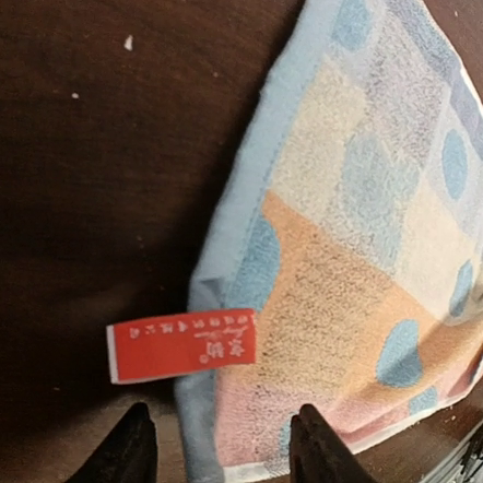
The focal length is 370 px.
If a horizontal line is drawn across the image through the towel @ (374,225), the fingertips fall below it.
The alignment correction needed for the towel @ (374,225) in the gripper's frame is 7 cm right and 2 cm up.
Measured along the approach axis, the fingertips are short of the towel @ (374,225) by 8 cm.
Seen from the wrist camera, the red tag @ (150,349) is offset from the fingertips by 2 cm left.
